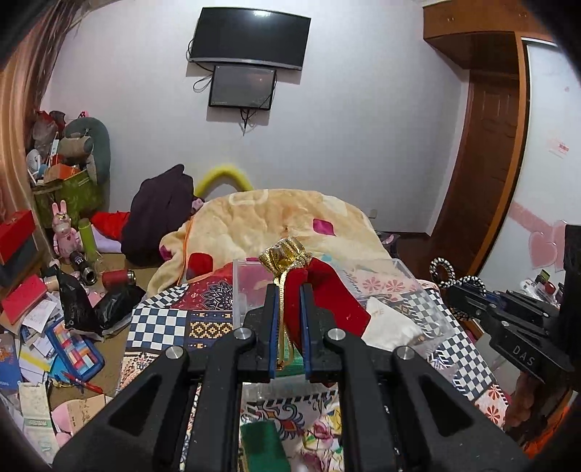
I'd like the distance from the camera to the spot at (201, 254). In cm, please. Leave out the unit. 60
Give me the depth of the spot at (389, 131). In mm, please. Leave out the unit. 1561
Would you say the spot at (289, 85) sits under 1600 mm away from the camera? Yes.
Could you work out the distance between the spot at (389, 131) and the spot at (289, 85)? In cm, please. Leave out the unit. 89
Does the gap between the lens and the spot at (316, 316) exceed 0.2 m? No.
